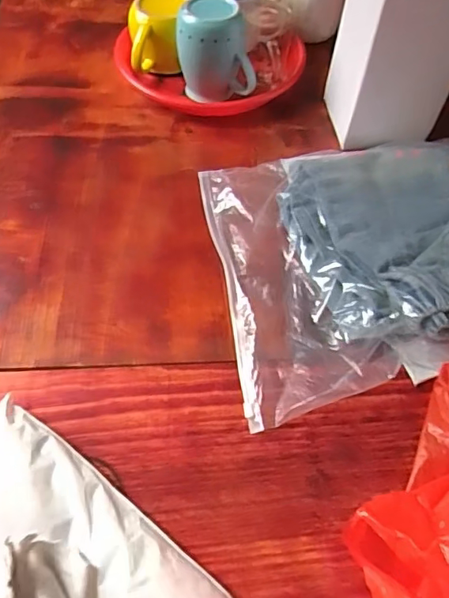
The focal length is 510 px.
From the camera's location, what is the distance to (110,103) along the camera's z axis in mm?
659

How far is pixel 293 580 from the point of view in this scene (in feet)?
1.266

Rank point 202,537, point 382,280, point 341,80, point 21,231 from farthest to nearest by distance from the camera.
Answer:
point 341,80
point 21,231
point 382,280
point 202,537

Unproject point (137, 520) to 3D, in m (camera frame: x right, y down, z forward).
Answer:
(-0.063, 0.160, 0.389)

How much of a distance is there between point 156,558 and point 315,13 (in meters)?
0.690

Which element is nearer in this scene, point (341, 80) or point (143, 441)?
point (143, 441)

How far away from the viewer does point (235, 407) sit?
0.446 m

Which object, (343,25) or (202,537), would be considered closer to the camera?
(202,537)

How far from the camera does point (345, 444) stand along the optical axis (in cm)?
43.4

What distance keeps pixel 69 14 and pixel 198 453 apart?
0.710 meters

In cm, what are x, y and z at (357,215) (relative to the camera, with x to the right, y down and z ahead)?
(13.8, -8.7, 53.0)

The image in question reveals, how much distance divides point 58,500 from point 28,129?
44.1 cm

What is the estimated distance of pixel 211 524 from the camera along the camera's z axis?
0.402 m

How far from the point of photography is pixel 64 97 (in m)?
0.659

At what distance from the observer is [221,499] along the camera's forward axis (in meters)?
0.410

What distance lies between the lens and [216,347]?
0.478m

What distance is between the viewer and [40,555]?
0.367 m

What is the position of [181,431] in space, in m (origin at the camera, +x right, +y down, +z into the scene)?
(-0.036, 0.109, 0.436)

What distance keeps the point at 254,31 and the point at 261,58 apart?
51 millimetres

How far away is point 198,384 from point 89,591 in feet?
0.553

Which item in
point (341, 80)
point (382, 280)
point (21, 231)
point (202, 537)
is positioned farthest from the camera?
point (341, 80)

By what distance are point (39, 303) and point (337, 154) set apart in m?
0.365

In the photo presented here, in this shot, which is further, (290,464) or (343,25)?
(343,25)
